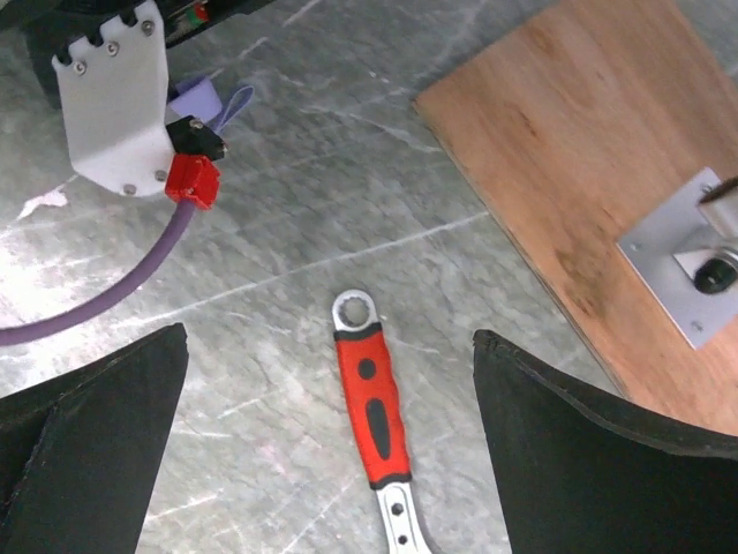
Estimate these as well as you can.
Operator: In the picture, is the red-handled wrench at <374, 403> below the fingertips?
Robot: yes
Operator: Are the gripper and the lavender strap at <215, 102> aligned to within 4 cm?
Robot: no
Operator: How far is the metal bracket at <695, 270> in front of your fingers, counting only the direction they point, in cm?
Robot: 15.1 cm
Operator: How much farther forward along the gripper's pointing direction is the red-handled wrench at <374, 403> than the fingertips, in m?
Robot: 0.069 m
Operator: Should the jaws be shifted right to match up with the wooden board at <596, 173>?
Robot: yes
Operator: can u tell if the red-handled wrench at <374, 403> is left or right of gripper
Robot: right
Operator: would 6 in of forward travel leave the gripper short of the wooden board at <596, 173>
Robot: yes
